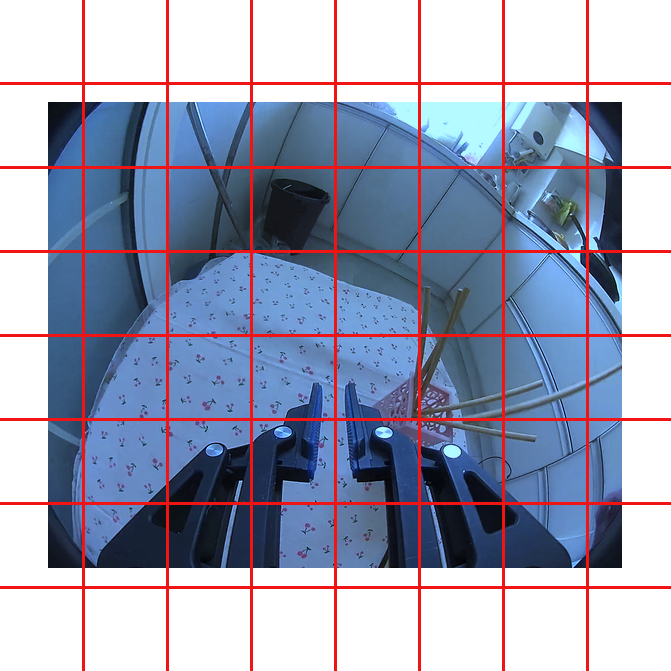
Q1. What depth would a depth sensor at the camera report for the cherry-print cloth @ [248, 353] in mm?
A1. 298 millimeters.

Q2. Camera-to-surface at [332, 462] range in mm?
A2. 252 millimeters.

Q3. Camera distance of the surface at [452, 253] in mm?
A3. 1056 millimeters.

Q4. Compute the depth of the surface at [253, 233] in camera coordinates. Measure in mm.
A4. 808 millimeters.

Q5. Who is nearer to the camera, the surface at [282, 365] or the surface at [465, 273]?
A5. The surface at [282, 365].

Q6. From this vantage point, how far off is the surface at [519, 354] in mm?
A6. 656 millimeters.

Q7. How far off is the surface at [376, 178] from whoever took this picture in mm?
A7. 825 millimeters.

